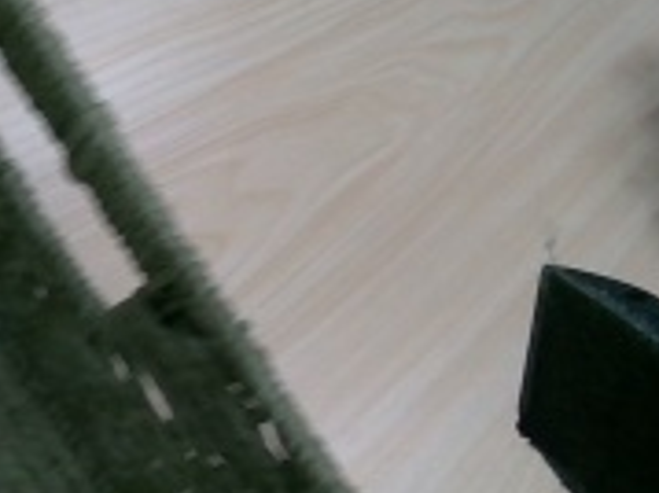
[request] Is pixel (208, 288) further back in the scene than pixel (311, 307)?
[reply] No.
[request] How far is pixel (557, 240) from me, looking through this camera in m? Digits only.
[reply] 0.433
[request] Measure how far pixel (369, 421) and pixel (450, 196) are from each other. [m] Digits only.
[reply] 0.126
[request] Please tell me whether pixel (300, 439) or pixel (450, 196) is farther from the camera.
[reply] pixel (450, 196)
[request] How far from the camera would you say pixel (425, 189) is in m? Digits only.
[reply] 0.386
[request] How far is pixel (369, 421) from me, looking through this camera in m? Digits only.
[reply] 0.319
